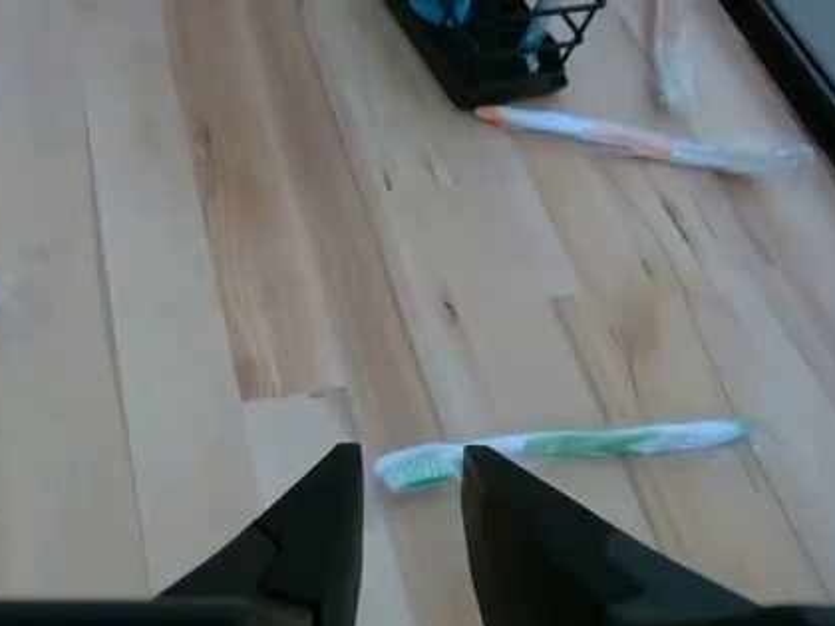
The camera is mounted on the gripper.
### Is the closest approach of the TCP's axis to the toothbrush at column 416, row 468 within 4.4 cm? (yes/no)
no

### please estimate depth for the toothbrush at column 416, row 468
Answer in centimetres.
about 24.4 cm

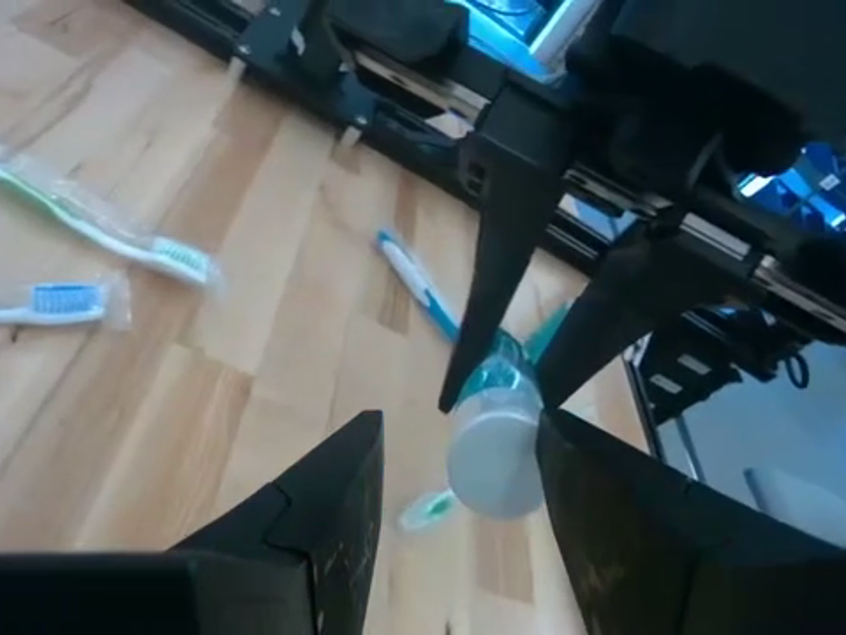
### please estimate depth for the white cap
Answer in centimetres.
about 11.3 cm

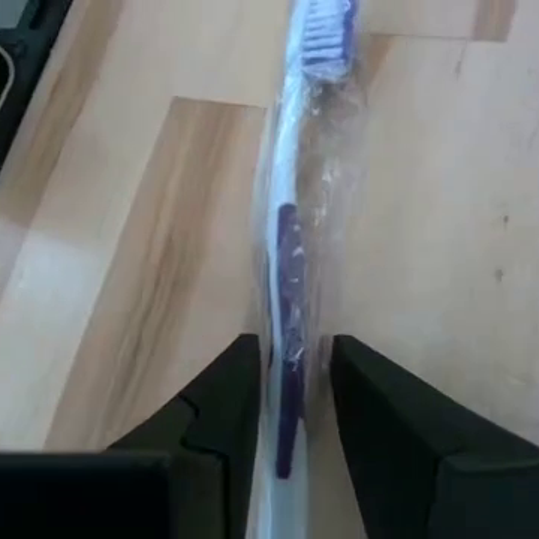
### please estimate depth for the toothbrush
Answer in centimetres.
about 10.6 cm

